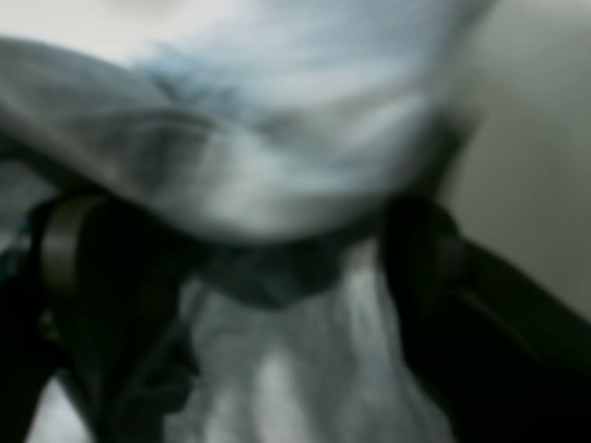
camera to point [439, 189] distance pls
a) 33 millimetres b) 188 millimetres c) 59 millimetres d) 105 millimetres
d
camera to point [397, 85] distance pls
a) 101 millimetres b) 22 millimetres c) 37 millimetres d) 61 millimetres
a
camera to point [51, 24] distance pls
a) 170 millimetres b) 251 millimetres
a
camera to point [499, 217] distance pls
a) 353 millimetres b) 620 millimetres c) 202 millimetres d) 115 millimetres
d
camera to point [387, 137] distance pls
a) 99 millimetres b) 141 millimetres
a
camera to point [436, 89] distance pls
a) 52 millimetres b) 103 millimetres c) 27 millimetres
b
